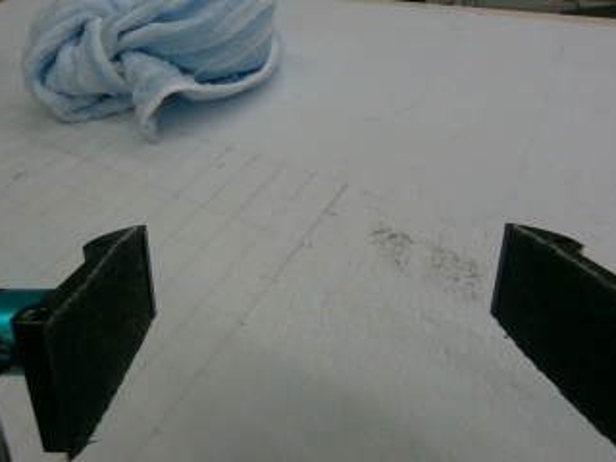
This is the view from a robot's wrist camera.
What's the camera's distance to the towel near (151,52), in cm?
25.7 centimeters
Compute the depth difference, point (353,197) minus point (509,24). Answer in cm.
-13.9 centimeters
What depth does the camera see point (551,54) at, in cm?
30.5 centimeters
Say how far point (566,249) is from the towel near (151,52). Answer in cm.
25.6 centimeters
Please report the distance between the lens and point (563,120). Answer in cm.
24.7 centimeters
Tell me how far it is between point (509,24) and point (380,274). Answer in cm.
28.8 centimeters
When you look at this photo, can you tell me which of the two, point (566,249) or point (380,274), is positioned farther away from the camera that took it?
point (380,274)
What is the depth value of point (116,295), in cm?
8.1 centimeters
